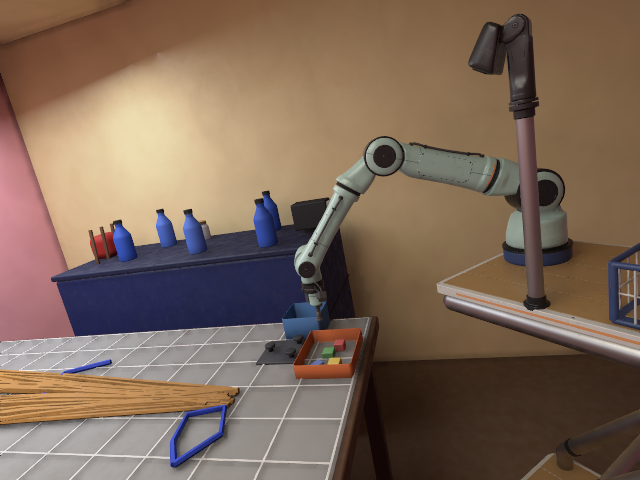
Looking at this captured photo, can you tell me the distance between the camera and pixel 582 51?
1.84m

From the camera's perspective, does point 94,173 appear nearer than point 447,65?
No

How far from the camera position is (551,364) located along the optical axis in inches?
85.60

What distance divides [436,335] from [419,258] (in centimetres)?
49.5

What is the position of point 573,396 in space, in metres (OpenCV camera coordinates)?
(1.223, 0.755, 1.910)

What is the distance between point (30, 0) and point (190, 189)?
1.24 metres

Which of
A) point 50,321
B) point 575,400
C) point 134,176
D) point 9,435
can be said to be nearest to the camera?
point 9,435

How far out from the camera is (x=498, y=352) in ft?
7.62

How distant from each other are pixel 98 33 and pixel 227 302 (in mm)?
1843

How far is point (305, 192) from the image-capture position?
2336mm

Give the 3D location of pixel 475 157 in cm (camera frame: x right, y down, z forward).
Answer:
(40.7, -21.6, 103.6)

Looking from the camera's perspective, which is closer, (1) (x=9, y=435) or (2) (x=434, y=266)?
(1) (x=9, y=435)

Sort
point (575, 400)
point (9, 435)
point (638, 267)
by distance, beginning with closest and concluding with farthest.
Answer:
point (638, 267) < point (9, 435) < point (575, 400)

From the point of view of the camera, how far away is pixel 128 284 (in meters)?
1.98

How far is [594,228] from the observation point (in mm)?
2028

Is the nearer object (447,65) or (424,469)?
(424,469)

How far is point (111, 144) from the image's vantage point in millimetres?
2554

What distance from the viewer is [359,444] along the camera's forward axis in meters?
1.87

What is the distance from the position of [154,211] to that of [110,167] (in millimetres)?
405

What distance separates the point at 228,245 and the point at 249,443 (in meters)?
1.20

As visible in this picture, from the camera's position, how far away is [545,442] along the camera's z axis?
1681mm

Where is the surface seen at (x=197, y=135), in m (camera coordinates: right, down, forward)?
(-0.742, -0.633, 2.400)

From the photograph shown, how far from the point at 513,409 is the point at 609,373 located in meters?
0.58
